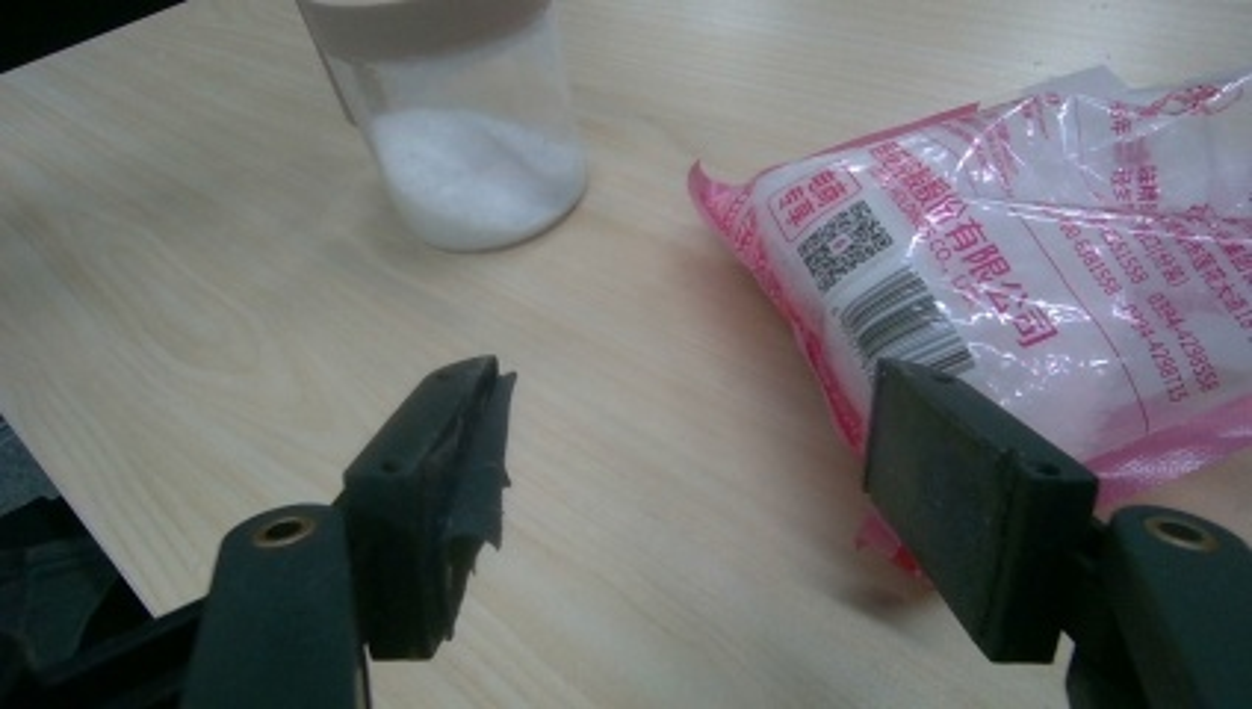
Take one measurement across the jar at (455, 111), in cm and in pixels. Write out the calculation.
Actual size ≈ 7.2 cm
Endpoints: (362, 131), (564, 88)
Apparent size = √((564 - 362)² + (131 - 88)²) = 207 px
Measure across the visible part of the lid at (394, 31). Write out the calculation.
Actual size ≈ 6.3 cm
Endpoints: (311, 31), (512, 31)
Apparent size = 512 - 311 = 201 px
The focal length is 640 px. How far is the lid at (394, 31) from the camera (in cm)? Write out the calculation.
Distance from the camera = focal length · actual size / apparent size = 640 · 6.3 / 201 = 20.1 cm
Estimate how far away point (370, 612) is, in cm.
6.9
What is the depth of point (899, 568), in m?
0.150
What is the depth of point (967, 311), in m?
0.137
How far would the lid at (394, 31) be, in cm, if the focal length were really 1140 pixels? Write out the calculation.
Distance from the camera = focal length · actual size / apparent size = 1140 · 6.3 / 201 = 35.7 cm
